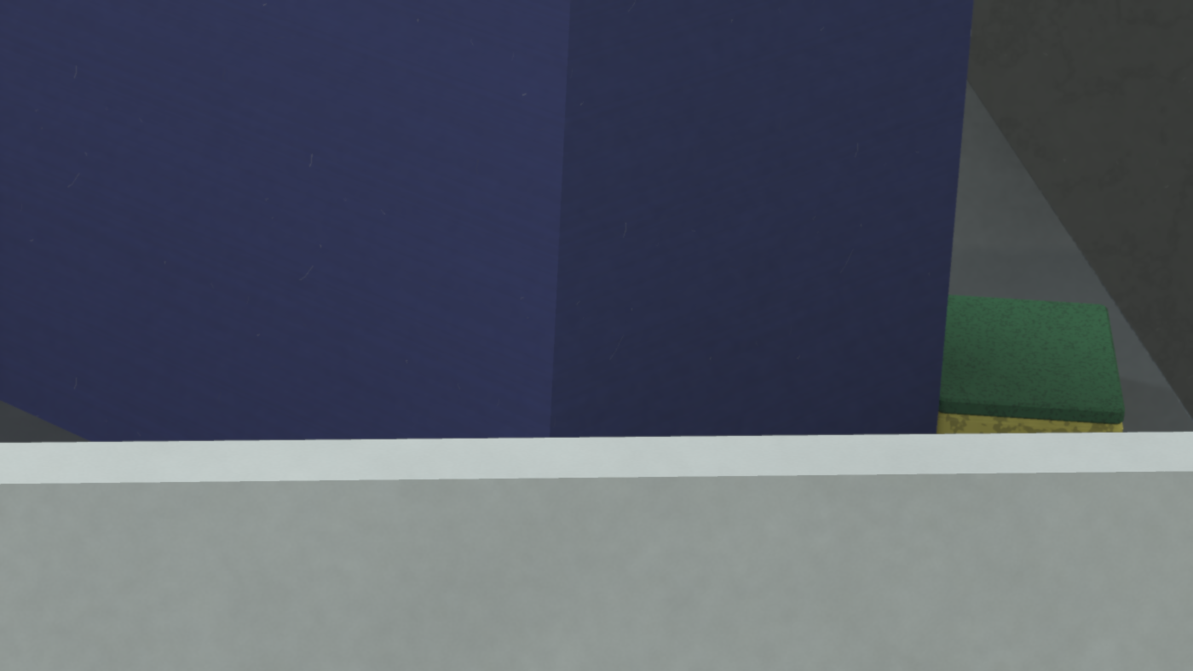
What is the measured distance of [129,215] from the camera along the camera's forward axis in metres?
1.384

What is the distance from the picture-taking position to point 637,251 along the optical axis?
1279 millimetres

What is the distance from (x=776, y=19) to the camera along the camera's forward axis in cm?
129.7

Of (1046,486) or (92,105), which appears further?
(92,105)

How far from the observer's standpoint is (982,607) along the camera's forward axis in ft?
2.806

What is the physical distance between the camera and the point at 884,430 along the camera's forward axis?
1.409 metres

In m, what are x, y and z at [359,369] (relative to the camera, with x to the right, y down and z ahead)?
(-0.076, 0.011, 1.325)

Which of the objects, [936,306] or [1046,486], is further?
[936,306]

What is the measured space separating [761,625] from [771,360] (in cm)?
50.2

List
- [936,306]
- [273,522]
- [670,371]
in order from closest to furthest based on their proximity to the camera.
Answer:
[273,522]
[670,371]
[936,306]

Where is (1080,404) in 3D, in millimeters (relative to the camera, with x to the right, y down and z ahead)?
(167, 24, 1433)

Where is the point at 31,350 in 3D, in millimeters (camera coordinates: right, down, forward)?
(-196, 5, 1439)

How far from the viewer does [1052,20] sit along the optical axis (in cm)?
308.1

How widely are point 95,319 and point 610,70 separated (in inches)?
9.97

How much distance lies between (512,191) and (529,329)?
4.4cm

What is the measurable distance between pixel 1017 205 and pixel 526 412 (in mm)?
465

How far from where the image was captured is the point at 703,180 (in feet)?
4.243

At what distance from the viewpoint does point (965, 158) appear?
5.720ft

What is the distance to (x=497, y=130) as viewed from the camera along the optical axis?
4.117 ft

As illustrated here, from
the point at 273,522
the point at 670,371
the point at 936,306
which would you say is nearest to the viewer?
the point at 273,522

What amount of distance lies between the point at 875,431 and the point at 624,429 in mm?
136

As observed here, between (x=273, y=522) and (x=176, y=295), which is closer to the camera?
(x=273, y=522)

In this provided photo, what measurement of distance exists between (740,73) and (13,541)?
51.2 centimetres
